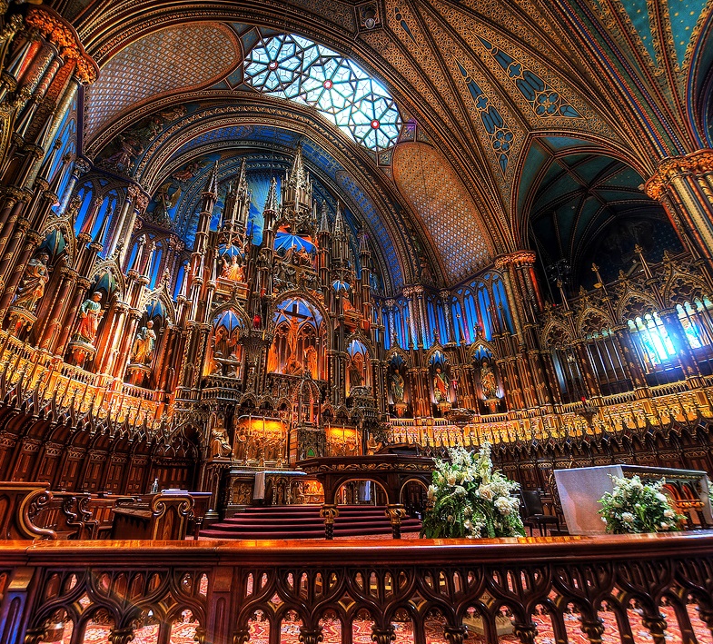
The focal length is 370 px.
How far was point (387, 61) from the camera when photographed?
62.8 ft

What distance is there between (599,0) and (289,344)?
18.0m

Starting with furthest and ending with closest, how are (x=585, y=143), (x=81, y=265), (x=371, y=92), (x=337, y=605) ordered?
(x=371, y=92) > (x=585, y=143) > (x=81, y=265) > (x=337, y=605)

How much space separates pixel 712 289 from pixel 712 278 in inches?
39.7

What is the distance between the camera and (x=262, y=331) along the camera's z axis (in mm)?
15646

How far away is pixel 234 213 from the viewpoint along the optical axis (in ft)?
58.3

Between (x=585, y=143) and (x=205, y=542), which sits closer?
(x=205, y=542)

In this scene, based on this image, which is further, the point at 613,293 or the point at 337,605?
the point at 613,293

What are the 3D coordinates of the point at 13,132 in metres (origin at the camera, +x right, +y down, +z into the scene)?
(-7.61, -4.21, 7.81)

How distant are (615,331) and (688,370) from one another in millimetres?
2819

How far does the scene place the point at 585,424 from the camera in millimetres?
14763

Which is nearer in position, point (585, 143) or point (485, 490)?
point (485, 490)

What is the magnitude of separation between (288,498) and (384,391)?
733cm

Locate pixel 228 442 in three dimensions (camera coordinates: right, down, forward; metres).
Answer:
(-4.45, 4.16, 12.70)

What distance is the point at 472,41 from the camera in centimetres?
1716

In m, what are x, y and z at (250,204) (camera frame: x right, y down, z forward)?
(-5.92, -6.51, 20.07)

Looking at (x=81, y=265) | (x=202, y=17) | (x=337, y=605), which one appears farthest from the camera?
(x=202, y=17)

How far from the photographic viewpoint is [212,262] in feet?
52.4

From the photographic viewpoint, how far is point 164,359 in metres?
13.9

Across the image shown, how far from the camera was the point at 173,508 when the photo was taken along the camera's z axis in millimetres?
4572

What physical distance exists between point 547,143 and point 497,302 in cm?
829

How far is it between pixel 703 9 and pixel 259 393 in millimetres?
20560

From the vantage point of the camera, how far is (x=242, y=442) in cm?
1327
